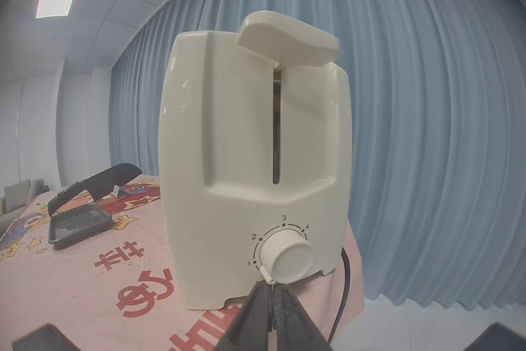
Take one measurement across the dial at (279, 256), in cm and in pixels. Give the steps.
True size ≈ 3.0 cm
Opposite edges: (259, 256), (313, 256)
Size in pixels = 313 - 259 = 54 px
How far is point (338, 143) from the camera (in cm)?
9.6
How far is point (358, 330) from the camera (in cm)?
66.8
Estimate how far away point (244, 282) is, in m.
0.089
